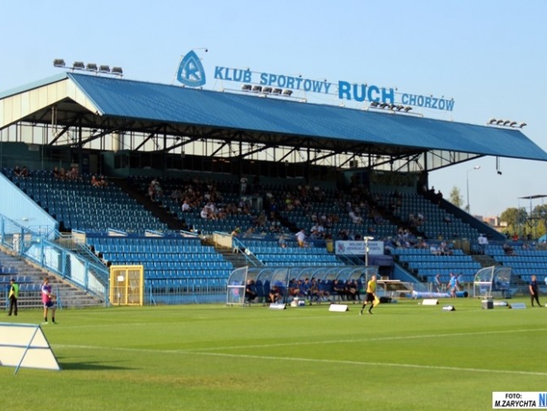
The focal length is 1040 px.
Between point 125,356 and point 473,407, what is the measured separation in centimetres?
1028

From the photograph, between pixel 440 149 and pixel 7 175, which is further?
pixel 440 149

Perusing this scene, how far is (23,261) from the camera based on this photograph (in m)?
55.0

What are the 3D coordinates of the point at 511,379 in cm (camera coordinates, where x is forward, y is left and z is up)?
(1772, -407, -298)

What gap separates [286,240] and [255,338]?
39.7 meters

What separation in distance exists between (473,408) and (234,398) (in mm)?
3549

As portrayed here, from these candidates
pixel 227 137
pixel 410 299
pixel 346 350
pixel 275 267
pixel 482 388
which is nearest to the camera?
pixel 482 388

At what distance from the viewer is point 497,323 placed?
3472 cm

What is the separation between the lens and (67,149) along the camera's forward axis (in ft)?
230

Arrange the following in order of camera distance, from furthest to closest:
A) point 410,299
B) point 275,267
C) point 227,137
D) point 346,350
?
1. point 227,137
2. point 410,299
3. point 275,267
4. point 346,350

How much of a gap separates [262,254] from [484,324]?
30.6m

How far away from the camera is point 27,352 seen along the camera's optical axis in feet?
65.2

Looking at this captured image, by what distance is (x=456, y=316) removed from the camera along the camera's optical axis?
3964cm

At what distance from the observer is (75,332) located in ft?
103

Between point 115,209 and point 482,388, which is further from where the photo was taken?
point 115,209

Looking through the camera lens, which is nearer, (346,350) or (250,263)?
(346,350)

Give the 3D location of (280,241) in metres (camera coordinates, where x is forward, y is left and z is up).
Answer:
(67.00, -0.48, -2.32)

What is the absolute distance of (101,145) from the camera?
71651 millimetres

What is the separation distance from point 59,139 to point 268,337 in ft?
145

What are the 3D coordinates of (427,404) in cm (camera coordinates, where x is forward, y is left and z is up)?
(1495, -222, -287)

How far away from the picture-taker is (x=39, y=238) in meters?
56.0

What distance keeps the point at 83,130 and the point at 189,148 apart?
8.83 meters

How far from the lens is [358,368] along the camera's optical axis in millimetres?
20106
